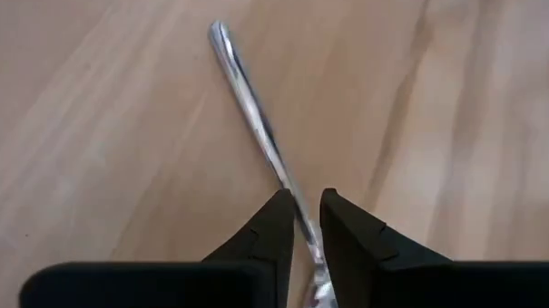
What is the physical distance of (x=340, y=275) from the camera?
8.1 cm

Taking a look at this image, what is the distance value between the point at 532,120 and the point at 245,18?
0.756ft

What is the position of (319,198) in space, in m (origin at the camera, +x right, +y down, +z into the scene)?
(0.021, 0.021, 0.136)

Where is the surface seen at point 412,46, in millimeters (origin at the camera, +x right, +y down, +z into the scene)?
(85, -66, 178)

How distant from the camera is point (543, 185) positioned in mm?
211

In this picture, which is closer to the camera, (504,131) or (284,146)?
(284,146)

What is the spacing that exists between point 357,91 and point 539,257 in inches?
7.03

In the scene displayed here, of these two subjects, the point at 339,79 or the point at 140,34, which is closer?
the point at 140,34

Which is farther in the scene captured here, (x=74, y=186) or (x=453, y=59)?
(x=453, y=59)

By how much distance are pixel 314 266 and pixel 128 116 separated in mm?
98

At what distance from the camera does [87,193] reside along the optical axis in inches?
4.01

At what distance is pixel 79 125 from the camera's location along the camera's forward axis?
4.09 inches

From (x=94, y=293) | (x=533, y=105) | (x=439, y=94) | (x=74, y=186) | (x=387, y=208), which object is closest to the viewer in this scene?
(x=94, y=293)

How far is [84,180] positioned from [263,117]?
71 mm

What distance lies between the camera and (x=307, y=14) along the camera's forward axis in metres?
0.150

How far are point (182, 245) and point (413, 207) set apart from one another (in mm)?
120

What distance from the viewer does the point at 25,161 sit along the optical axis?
0.097m

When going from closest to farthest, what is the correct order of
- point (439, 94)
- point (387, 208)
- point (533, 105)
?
point (387, 208) < point (439, 94) < point (533, 105)

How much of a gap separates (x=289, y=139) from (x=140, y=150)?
0.062m

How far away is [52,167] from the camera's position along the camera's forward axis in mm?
99

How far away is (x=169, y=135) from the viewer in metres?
0.115

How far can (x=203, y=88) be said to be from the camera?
0.404 ft

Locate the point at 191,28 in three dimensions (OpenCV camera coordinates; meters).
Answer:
(-0.035, -0.053, 0.125)
